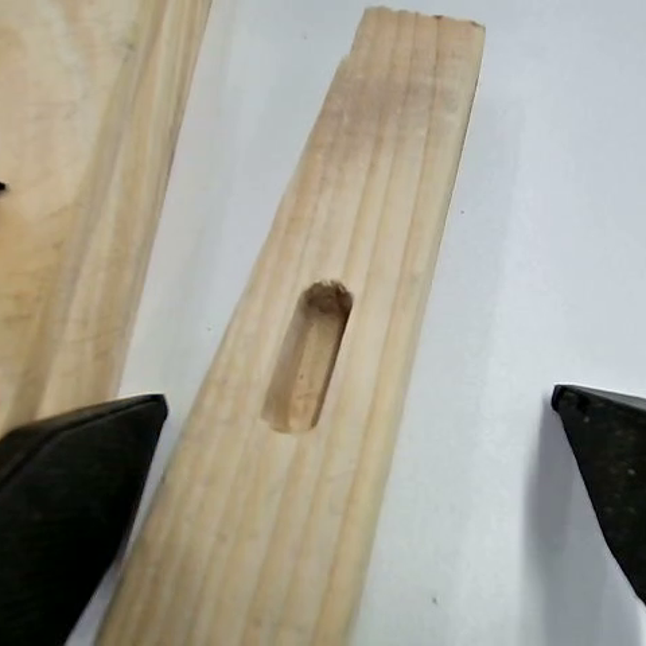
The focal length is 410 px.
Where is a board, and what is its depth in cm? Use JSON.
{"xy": [250, 555], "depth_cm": 7.0}
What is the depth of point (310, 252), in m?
0.090
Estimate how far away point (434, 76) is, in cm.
10.4
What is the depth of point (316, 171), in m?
0.098
